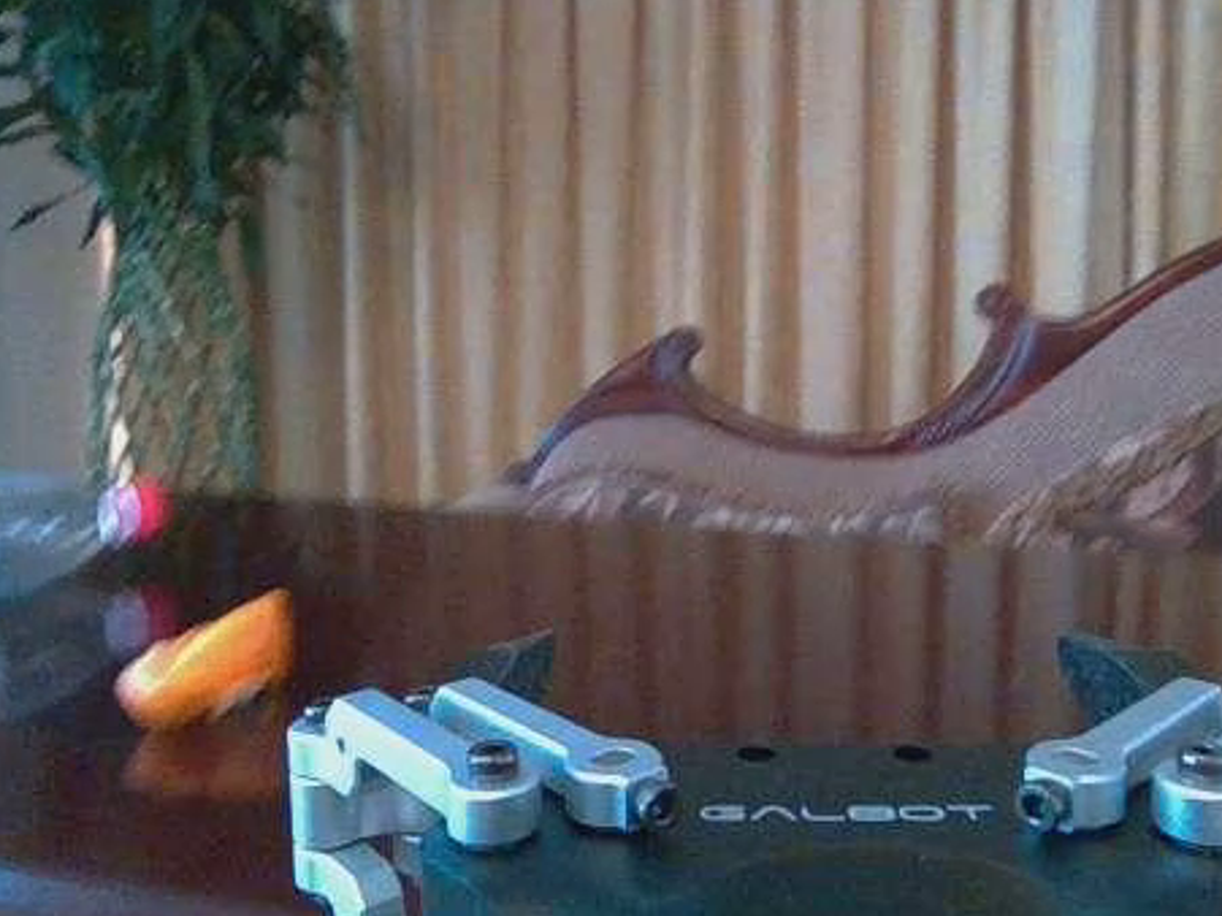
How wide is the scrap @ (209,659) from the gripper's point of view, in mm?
33 mm.

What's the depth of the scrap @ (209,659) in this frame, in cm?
37.4 cm.

